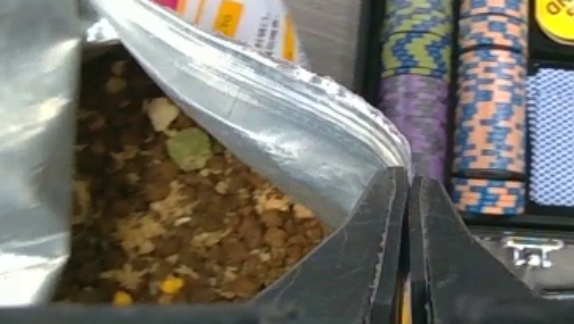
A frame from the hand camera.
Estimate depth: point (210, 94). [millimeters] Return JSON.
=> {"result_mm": 154}
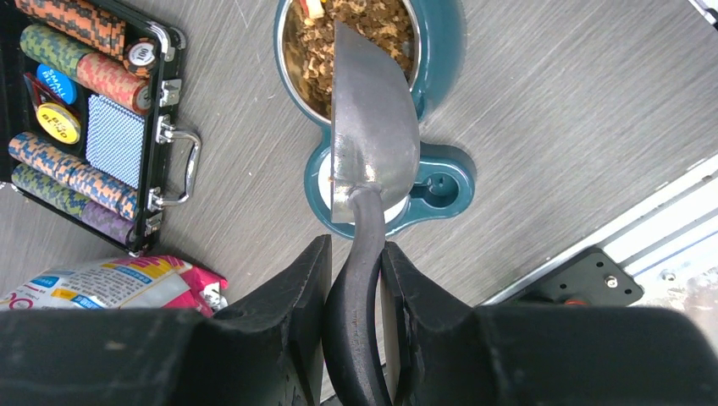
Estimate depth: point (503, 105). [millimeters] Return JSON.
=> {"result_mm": 322}
